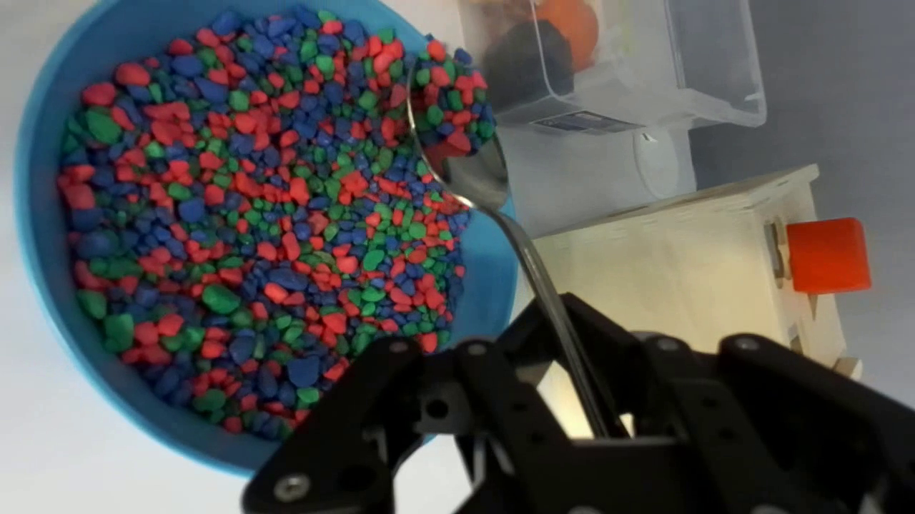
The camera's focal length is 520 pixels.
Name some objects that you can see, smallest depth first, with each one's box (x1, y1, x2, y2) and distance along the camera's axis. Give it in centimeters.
blue bowl: [15, 0, 517, 475]; 14.8 cm
colored gravel: [58, 6, 493, 439]; 19.6 cm
clear plastic container: [460, 0, 766, 133]; 27.7 cm
red block: [786, 218, 871, 294]; 30.9 cm

